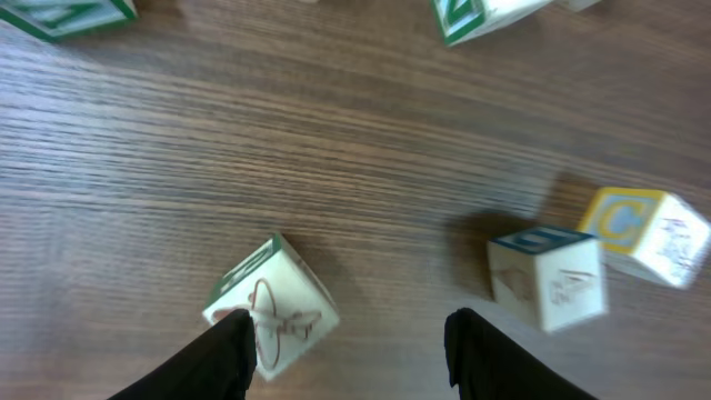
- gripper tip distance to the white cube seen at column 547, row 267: 7.8 cm
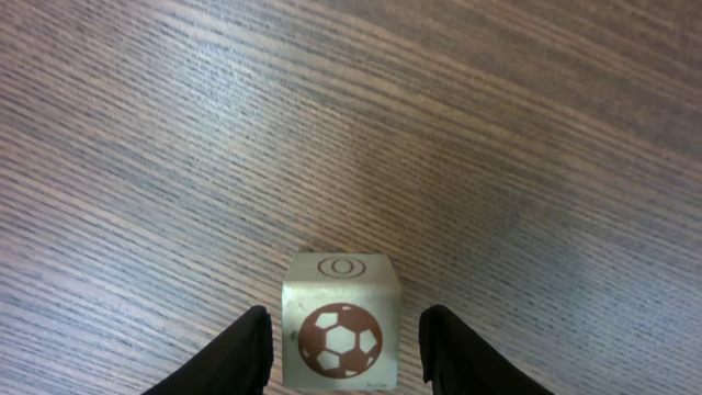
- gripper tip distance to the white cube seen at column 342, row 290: 2.5 cm
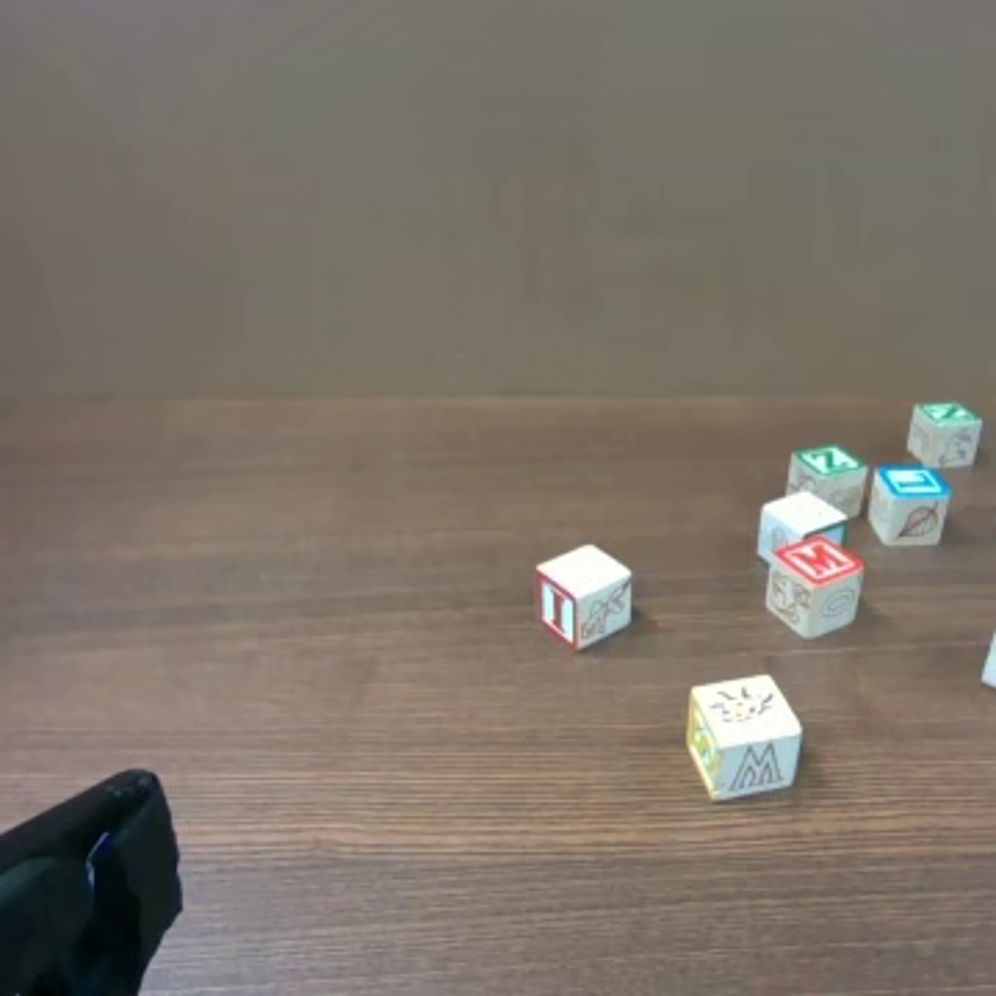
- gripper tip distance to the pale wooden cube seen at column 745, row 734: 22.1 cm
